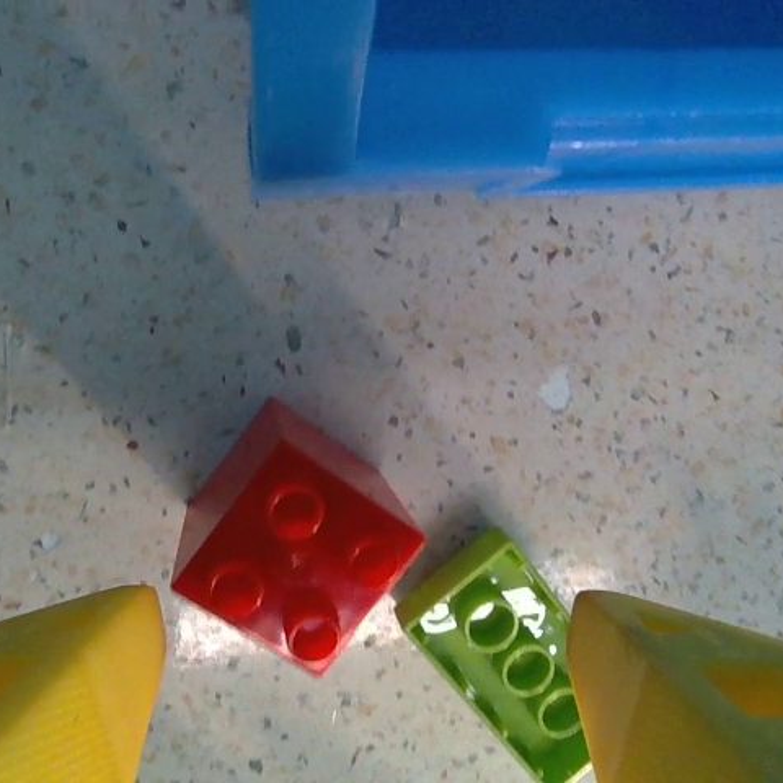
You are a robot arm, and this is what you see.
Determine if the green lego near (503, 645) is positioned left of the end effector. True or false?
False.

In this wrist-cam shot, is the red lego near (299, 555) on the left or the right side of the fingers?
Left.

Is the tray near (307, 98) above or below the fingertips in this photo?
Above.

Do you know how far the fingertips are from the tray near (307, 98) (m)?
0.071 meters.

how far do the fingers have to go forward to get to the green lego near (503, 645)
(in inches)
1.4 inches.

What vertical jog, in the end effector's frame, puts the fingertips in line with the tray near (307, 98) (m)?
Up: 0.070 meters.

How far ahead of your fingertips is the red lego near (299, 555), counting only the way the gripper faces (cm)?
1.3 centimeters.

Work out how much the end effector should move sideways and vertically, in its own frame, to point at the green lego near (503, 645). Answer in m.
Right: 0.032 meters, down: 0.045 meters.

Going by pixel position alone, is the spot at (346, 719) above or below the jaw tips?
Below.

